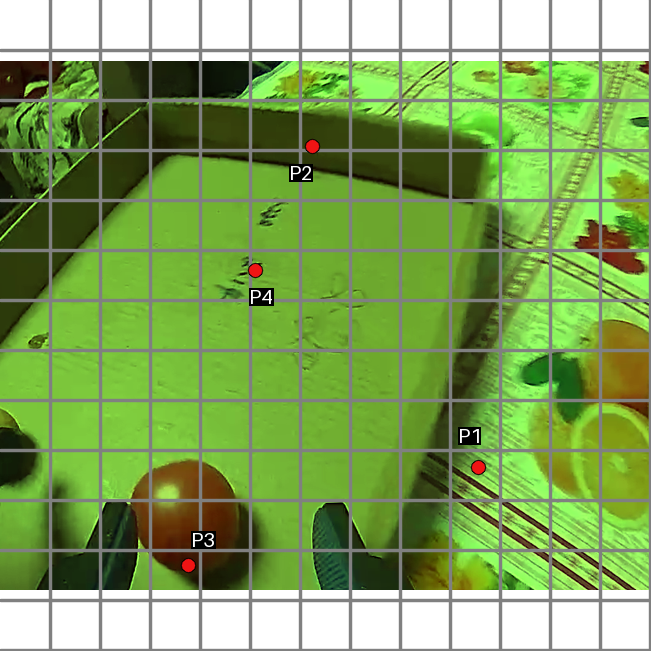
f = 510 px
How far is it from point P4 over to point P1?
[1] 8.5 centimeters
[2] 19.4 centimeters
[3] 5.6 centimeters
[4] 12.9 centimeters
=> 4
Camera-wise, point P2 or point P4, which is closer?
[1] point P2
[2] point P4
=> 2
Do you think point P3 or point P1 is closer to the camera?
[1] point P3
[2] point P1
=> 1
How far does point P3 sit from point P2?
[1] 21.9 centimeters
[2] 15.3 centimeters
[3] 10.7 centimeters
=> 1
